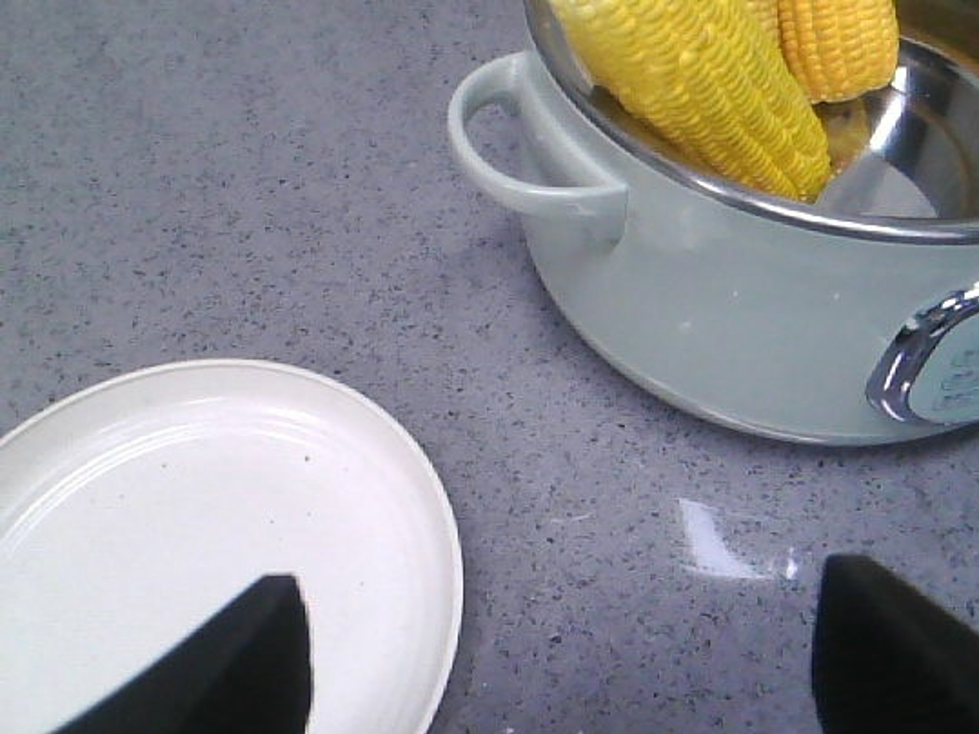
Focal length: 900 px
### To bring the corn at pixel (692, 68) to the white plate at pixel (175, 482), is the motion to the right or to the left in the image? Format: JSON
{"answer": "left"}

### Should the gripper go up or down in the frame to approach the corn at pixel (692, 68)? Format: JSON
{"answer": "up"}

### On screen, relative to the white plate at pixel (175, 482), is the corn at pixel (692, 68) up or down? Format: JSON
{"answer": "up"}

